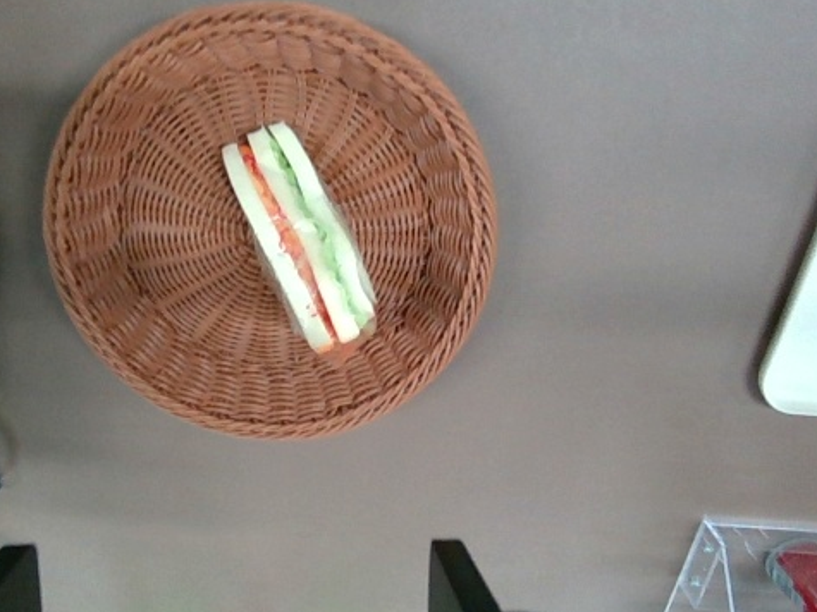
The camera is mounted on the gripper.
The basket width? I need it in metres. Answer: About 0.288 meters
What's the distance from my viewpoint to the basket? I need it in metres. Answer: About 0.497 meters
